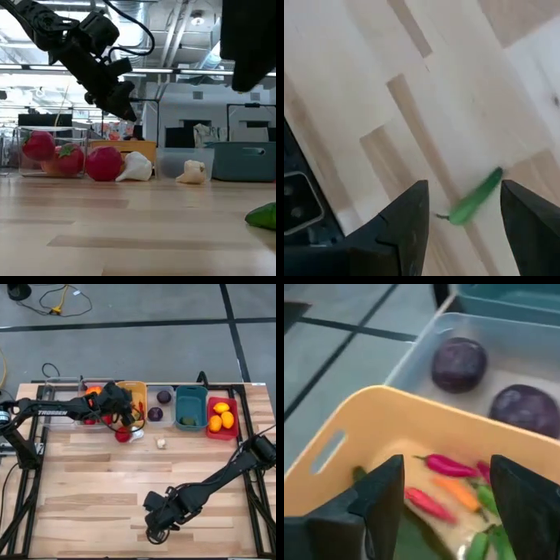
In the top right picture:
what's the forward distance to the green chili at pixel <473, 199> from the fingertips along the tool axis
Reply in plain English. 2.7in along the approach axis.
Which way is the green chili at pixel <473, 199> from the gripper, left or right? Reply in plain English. Right, that's it.
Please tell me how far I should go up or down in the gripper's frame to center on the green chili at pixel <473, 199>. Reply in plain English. Offset is 1.8in down.
